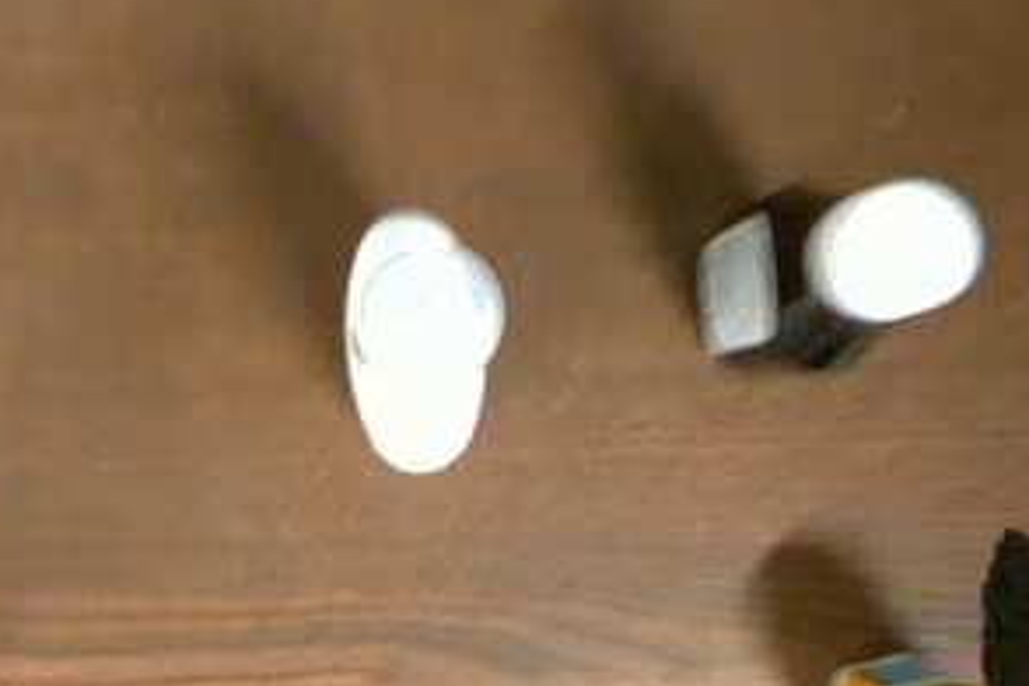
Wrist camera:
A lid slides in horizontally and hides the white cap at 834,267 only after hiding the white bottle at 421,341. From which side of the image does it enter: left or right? Left
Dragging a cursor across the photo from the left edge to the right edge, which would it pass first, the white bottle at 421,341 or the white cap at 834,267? The white bottle
